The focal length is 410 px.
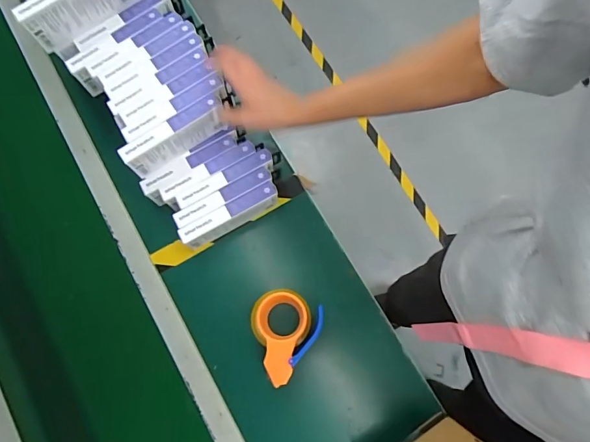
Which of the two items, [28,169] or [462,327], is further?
[28,169]

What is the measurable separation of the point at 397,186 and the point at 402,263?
31.2 cm

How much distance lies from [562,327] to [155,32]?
0.686 m

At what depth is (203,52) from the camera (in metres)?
0.655

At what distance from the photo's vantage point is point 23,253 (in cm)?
100.6

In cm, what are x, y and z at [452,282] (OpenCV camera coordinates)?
(19.6, 7.6, 50.3)

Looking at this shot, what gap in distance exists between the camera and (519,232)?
436mm

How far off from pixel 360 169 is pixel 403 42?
1017 millimetres

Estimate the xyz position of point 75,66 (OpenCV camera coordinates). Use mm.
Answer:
(-352, -248, 650)

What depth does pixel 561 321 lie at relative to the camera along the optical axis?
0.369m

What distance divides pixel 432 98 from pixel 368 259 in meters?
1.159

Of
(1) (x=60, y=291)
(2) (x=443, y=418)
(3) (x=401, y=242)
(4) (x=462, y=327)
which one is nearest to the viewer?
(4) (x=462, y=327)

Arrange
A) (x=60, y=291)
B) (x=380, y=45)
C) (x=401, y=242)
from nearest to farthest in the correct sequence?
(x=60, y=291)
(x=401, y=242)
(x=380, y=45)

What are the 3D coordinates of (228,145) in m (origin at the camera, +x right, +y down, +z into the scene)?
(-0.114, -0.130, 0.695)

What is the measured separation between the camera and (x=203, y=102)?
25.00 inches

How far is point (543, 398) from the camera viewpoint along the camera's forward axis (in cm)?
42.0

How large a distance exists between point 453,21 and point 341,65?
1.940ft

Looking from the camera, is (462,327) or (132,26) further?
(132,26)

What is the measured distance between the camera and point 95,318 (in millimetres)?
1047

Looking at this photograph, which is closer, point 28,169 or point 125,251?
point 125,251

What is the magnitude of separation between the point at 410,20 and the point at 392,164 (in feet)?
3.236

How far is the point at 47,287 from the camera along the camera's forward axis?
39.61 inches

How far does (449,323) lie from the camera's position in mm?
549
